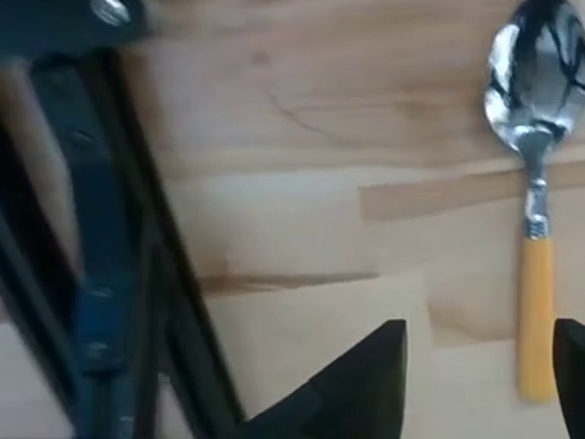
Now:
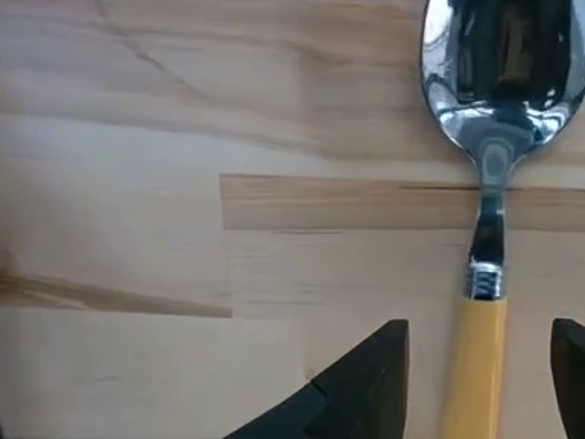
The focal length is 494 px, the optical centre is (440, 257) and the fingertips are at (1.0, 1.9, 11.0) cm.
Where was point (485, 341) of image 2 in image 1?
[540, 266]
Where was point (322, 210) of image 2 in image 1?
[428, 199]
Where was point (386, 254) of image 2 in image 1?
[472, 220]
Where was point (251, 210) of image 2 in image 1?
[381, 207]
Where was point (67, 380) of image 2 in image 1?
[270, 338]
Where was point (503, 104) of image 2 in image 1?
[538, 119]
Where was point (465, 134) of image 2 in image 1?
[515, 139]
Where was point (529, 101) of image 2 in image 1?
[553, 114]
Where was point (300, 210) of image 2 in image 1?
[414, 202]
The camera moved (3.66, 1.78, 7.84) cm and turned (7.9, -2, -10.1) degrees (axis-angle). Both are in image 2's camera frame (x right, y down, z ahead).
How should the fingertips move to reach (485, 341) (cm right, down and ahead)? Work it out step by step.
Match in image 1: (540, 266)
Lens distortion: small
Corrected for the turn = (540, 266) rotated by (-7.9, 2, 10.1) degrees = (550, 354)
Shift in x = 550 - 485 = 65 px
Pixels from centre = 550 - 440 = 110 px
Depth = (focal length * move right - pixels from centre * move ahead) / shift = (494 * 3.66 - 110 * 7.84) / 65 = (1808.04 - 862.4) / 65 = 945.64 / 65 = 14.5 cm
Right of the camera = (x - centre x) * depth / focal length = (485 - 440) * 14.5 / 494 = 1.3 cm
Down from the camera = (y - centre y) * depth / focal length = (341 - 257) * 14.5 / 494 = 2.5 cm
From the fingertips = (right, down, depth) - fingertips = (1.3, 2.5, 14.5) - (1.0, 1.9, 11.0) = (0.3, 0.6, 3.5) cm
Is that point where the fingertips would close? no
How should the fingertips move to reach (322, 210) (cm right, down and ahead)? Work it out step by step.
Match in image 1: (428, 199)
Lens distortion: small
Corrected for the turn = (428, 199) rotated by (-7.9, 2, 10.1) degrees = (450, 267)
Shift in x = 450 - 322 = 128 px
Pixels from centre = 450 - 440 = 10 px
Depth = (focal length * move right - pixels from centre * move ahead) / shift = (494 * 3.66 - 10 * 7.84) / 128 = (1808.04 - 78.4) / 128 = 1729.64 / 128 = 13.5 cm
Right of the camera = (x - centre x) * depth / focal length = (322 - 440) * 13.5 / 494 = -3.2 cm
Down from the camera = (y - centre y) * depth / focal length = (210 - 257) * 13.5 / 494 = -1.3 cm
From the fingertips = (right, down, depth) - fingertips = (-3.2, -1.3, 13.5) - (1.0, 1.9, 11.0) = (-4.2, -3.2, 2.5) cm
Is that point where the fingertips would close? no
